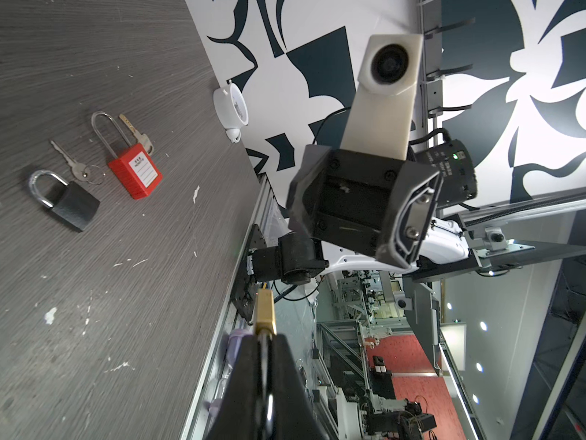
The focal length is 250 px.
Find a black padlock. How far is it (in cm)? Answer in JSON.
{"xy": [75, 206], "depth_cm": 20.5}
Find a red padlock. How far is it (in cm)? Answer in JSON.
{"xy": [132, 165], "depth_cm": 25.9}
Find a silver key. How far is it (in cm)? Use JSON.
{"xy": [85, 173], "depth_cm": 22.9}
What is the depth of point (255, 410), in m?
0.062
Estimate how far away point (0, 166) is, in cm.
17.4
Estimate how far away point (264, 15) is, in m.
0.538
